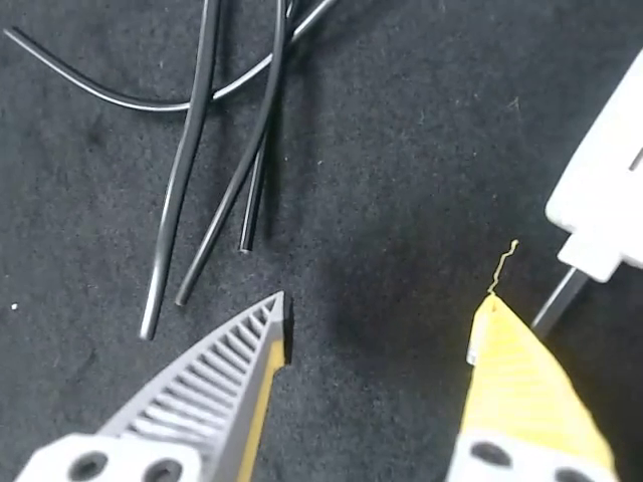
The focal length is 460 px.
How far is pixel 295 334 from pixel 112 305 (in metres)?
0.067

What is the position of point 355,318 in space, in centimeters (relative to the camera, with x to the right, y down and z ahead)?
(1.3, 2.5, 13.4)

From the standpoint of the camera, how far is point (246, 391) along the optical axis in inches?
3.59

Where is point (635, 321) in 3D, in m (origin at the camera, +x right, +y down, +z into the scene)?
(0.082, 0.022, 0.116)

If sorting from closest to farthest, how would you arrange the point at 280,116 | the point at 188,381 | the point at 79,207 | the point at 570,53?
the point at 188,381
the point at 570,53
the point at 280,116
the point at 79,207

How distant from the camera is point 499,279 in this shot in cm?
12.4

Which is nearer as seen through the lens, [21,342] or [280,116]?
[280,116]

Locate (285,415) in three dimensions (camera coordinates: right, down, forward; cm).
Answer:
(-0.8, 5.5, 14.0)

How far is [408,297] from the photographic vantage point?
13.0 cm

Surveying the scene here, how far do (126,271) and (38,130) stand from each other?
0.064 metres

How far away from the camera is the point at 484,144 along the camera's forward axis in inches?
4.93

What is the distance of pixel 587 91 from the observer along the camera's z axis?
0.119 meters

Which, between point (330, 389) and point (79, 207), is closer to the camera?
point (330, 389)

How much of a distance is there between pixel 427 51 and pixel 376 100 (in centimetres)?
1.9

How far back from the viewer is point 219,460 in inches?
2.91

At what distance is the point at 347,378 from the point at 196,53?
0.373 feet

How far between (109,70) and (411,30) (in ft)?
0.339

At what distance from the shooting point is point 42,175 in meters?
0.168

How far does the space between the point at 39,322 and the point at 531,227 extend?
167 mm

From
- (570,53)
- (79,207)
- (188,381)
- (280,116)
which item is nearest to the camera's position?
(188,381)

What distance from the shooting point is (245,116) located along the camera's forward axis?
0.476 ft

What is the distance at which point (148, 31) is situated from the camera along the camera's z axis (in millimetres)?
156

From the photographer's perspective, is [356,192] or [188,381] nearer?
[188,381]
